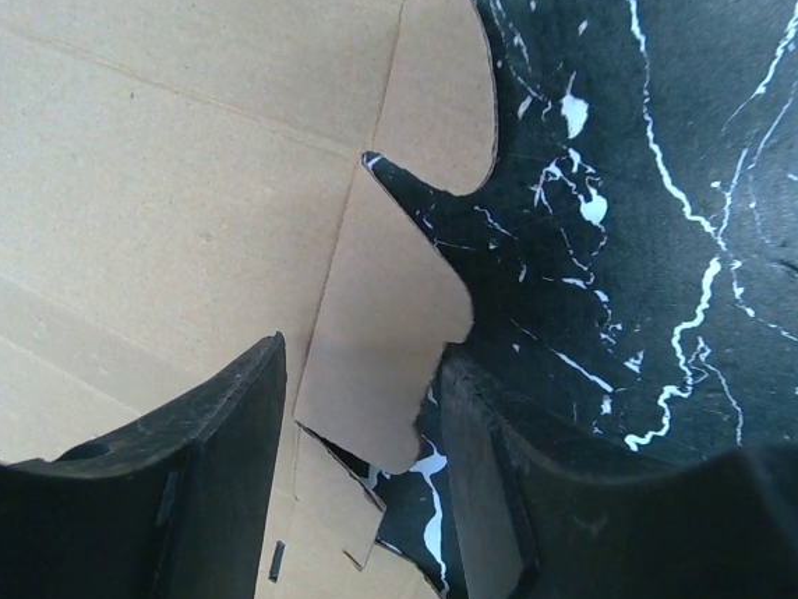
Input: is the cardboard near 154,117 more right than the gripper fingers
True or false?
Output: False.
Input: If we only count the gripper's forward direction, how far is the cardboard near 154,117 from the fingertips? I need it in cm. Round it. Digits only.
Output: 6
